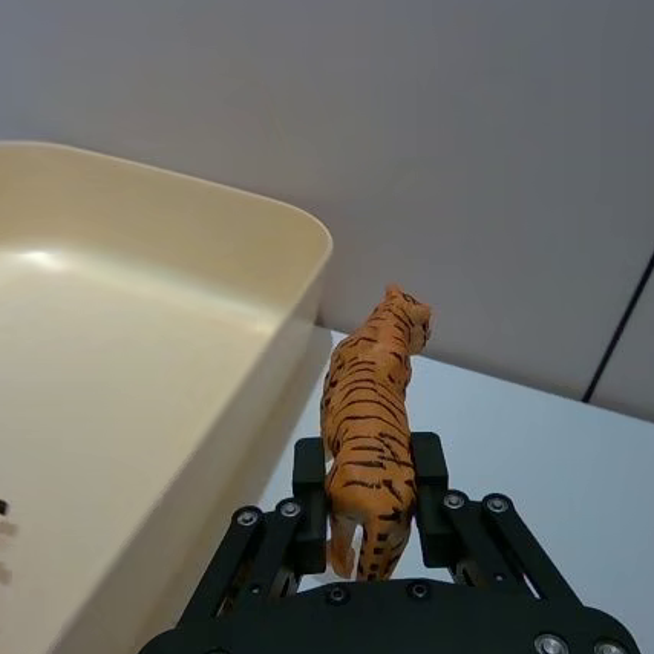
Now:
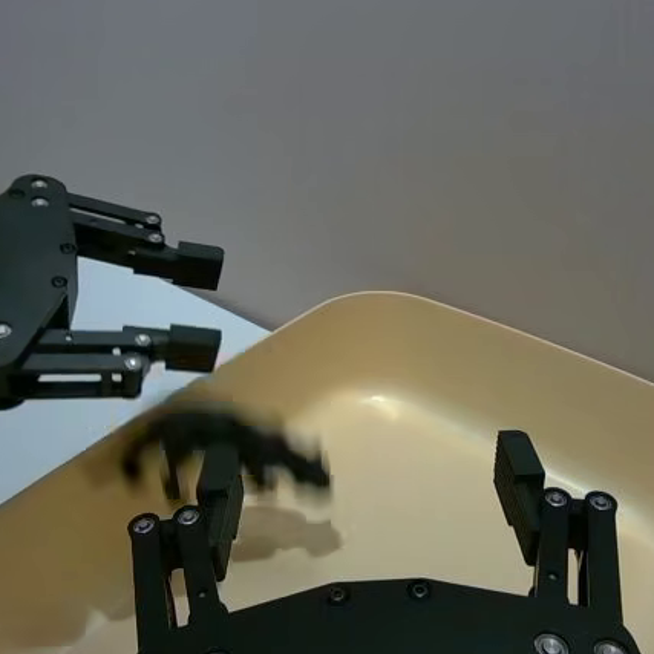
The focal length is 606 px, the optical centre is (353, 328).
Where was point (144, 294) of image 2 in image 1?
out of view
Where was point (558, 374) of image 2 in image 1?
[193, 201]
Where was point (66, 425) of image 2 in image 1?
out of view
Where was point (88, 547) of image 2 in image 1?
out of view
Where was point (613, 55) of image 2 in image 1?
out of view
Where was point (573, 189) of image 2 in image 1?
[174, 22]
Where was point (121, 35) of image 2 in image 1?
out of view
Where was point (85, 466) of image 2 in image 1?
out of view
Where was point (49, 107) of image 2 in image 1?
out of view
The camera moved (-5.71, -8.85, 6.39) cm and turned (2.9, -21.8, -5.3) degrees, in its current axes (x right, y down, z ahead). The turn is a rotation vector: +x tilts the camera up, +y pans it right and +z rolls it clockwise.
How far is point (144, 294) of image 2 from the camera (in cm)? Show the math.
Match in image 1: out of view, so can't triangulate
Depth by eye ≈ 53.0 cm
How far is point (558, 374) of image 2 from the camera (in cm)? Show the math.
Match in image 1: (193, 201)
Lens distortion: small
Corrected for the turn = (193, 201) rotated by (-2.9, 21.8, 5.3) degrees = (438, 232)
Shift in y = 232 - 374 = -142 px
Pixels from centre = 232 - 328 = -96 px
Depth = (focal length × move down - pixels from centre × move ahead) / shift = (606 × (-8.85) - (-96) × 6.39) / (-142) = (-5363.1 - (-613.44)) / (-142) = -4749.66 / (-142) = 33.4 cm
